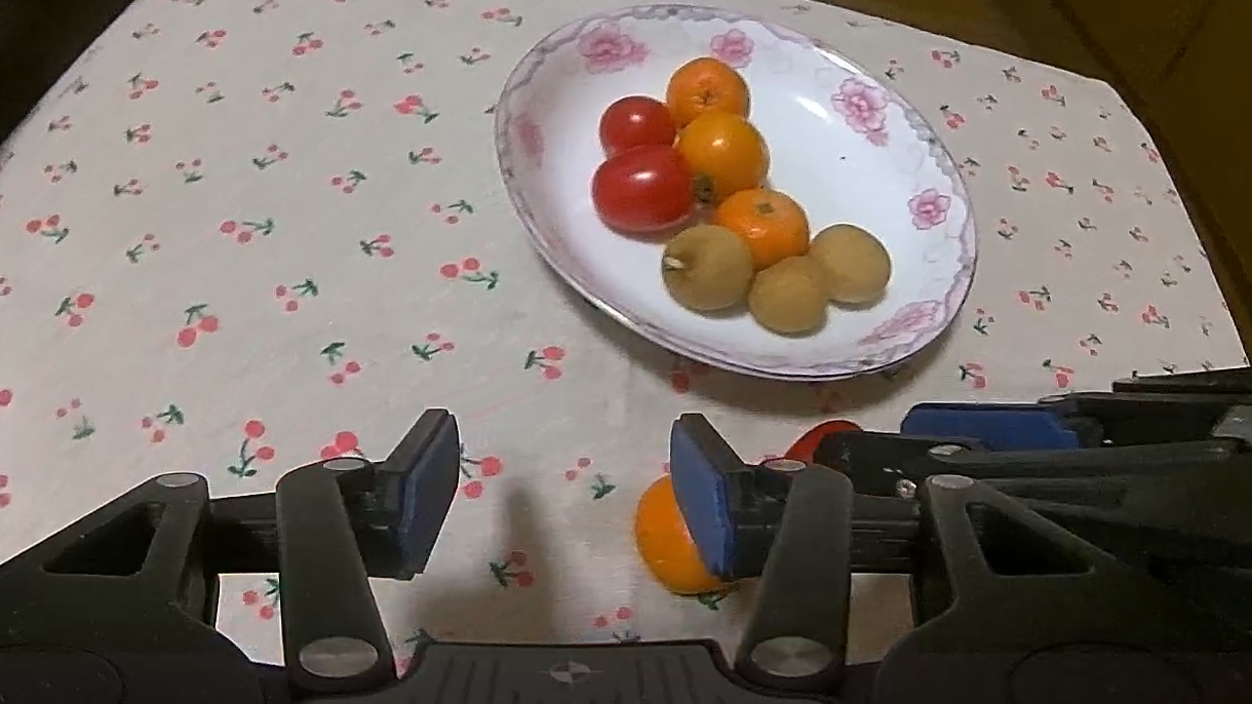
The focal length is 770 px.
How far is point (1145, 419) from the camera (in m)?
0.15
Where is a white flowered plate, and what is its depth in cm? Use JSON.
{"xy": [854, 151], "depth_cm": 31.9}
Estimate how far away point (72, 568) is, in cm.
7.0
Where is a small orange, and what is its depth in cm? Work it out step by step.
Pixel: (768, 221)
Edge pixels: (738, 192), (793, 255)
Apparent size = √((793 − 738)² + (255 − 192)²) = 84 px
Actual size ≈ 3.0 cm
Depth = focal length × actual size ÷ apparent size = 770 × 3.0 ÷ 84 = 27.5 cm
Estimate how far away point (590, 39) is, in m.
0.31
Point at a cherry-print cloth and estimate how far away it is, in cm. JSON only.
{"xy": [249, 243], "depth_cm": 25.6}
